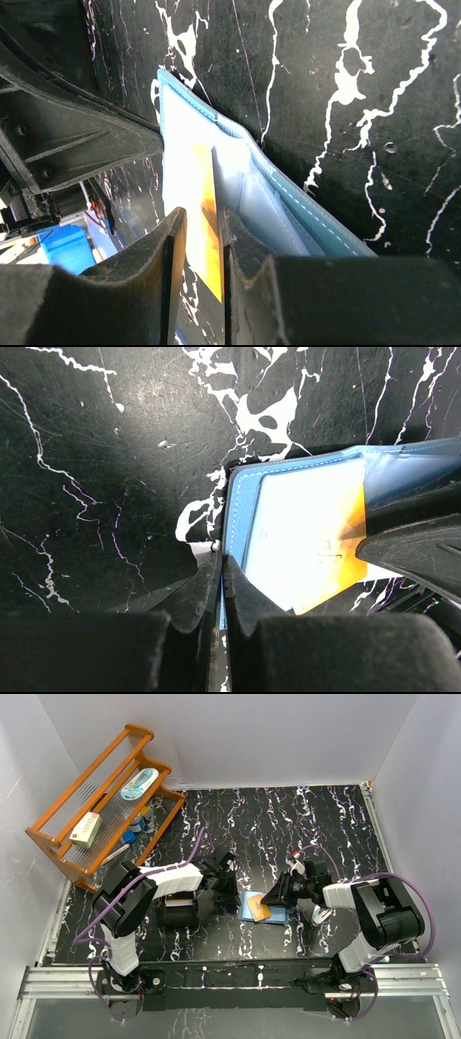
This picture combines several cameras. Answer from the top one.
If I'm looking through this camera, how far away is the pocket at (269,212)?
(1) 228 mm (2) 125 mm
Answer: 2
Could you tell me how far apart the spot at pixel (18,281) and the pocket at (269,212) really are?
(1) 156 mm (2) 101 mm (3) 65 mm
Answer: 2
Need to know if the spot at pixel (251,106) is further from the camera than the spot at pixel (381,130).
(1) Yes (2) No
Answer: 1
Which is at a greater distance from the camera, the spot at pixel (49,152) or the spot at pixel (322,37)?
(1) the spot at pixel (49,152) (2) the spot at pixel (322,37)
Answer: 1
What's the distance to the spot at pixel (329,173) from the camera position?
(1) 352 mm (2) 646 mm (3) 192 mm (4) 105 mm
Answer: 4
